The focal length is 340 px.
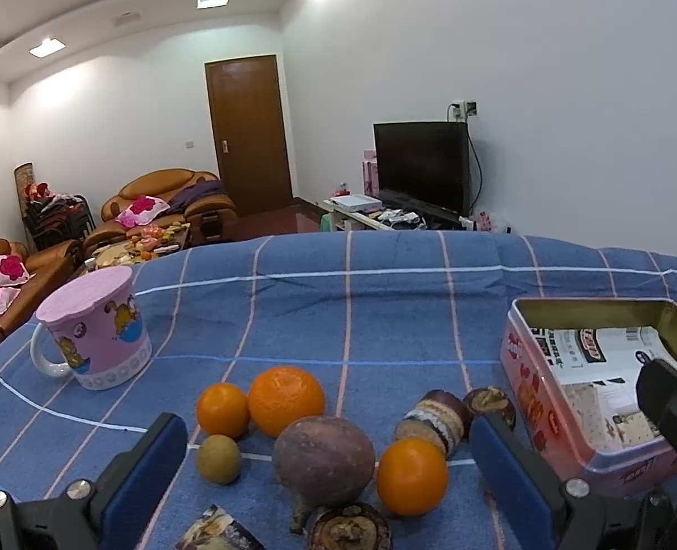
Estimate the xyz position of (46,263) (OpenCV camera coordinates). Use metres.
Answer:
(-2.630, -0.213, 2.268)

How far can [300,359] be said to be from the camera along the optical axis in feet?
0.862

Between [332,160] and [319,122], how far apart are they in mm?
464

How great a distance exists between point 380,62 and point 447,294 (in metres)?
2.277

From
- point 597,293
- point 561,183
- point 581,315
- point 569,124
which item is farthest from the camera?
point 561,183

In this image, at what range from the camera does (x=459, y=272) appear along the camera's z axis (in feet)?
0.965

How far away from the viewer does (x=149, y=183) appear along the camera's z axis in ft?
10.710

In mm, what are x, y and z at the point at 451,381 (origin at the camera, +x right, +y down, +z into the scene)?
(82, 74, 227)

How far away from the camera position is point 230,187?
4.026 metres

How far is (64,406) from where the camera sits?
212 mm

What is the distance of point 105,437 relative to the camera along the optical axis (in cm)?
18.1

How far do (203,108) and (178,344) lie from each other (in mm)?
4168

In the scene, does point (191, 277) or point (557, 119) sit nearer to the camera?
point (191, 277)

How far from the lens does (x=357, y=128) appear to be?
2.559m

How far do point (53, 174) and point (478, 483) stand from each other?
4679mm

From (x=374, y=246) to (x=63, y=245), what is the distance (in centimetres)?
349.5

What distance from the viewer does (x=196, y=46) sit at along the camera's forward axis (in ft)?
10.645

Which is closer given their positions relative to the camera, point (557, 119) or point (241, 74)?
point (557, 119)

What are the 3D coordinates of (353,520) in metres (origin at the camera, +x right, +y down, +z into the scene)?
(0.008, 0.104, 0.119)

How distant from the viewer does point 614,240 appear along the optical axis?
0.927 meters

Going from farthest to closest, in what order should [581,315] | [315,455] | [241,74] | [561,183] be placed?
[241,74]
[561,183]
[581,315]
[315,455]

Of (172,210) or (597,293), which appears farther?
(172,210)

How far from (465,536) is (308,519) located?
77mm
